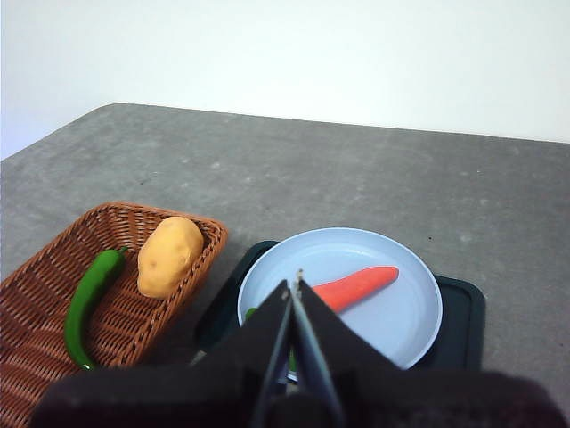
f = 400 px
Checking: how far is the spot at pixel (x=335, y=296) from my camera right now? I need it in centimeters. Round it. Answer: ~40cm.
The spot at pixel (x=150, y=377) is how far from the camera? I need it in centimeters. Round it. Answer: ~6cm.
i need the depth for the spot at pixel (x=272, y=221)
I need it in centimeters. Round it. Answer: ~56cm.
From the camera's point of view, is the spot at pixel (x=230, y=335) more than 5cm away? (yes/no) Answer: Yes.
